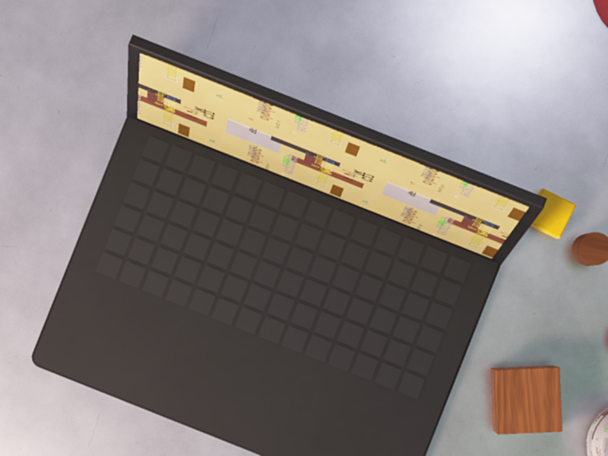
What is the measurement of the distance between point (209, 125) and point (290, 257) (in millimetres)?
129

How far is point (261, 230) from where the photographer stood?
6.105ft

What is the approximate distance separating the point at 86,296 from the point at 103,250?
0.04m

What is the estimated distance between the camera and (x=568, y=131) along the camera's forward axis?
1.88 meters

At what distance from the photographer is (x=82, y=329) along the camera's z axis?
1.86 metres

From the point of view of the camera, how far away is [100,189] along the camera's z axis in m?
1.86

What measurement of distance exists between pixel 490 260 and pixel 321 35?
0.22 m

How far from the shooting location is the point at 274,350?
6.098 feet

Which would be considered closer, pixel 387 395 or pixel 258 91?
pixel 258 91

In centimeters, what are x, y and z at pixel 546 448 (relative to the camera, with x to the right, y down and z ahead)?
(18.5, 16.9, 186.8)

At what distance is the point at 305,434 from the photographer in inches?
73.11

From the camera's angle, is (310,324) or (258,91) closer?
(258,91)

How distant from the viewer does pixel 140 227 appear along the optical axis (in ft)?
6.10

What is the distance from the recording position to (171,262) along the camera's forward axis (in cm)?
185.9

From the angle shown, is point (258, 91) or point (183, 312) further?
point (183, 312)

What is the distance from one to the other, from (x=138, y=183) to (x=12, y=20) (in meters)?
0.16

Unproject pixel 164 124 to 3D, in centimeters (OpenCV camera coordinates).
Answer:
(-10.5, -7.8, 184.2)

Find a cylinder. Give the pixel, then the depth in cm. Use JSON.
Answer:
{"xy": [590, 248], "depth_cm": 181.9}

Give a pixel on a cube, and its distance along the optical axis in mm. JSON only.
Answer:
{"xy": [526, 400], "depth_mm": 1821}
